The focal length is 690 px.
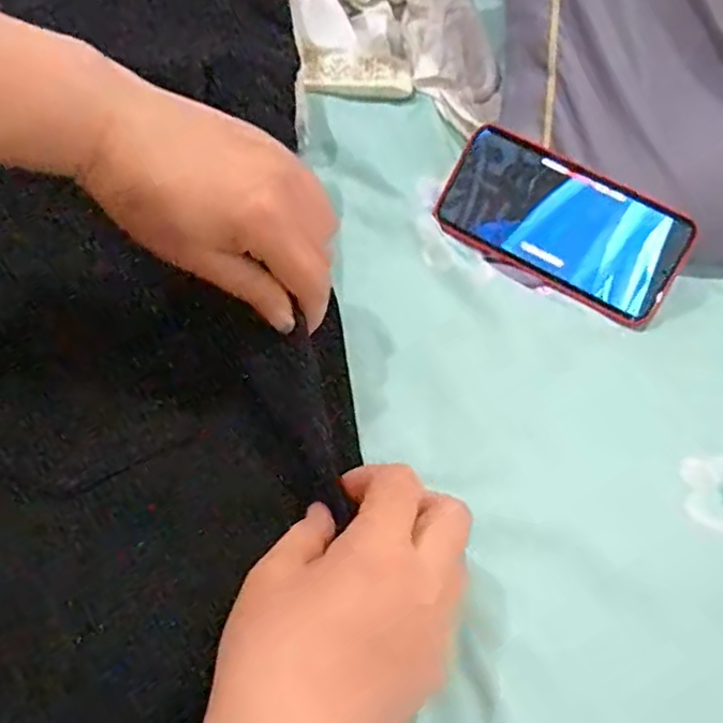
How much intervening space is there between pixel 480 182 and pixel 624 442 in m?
0.201

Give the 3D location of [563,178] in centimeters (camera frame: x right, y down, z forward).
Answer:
(13.4, -12.1, 45.6)

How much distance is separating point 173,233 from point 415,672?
208 mm

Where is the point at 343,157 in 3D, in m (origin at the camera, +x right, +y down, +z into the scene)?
(-0.012, -0.146, 0.496)

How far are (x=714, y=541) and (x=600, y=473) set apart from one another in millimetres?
66

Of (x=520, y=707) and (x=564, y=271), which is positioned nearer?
(x=520, y=707)

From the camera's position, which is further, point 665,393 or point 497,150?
point 497,150

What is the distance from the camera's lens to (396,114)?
1.764 feet

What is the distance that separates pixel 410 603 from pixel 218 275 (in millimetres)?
169

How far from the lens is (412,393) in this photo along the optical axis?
0.391 meters

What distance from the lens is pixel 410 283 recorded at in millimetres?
435

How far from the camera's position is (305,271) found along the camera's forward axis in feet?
1.092

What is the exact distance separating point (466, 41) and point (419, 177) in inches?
6.11

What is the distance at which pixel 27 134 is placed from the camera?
28.1cm

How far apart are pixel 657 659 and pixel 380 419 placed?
177 mm

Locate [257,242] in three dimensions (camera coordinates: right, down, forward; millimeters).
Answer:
(-47, -54, 317)

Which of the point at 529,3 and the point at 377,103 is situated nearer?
the point at 529,3

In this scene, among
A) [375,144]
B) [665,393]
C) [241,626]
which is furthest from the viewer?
[375,144]

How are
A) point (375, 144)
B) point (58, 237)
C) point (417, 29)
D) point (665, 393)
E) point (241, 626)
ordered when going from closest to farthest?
point (241, 626), point (58, 237), point (665, 393), point (375, 144), point (417, 29)

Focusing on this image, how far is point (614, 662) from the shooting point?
0.317m

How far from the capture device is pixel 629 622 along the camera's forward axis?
0.329m

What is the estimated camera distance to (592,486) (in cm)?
36.3

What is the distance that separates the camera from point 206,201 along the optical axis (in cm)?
30.1
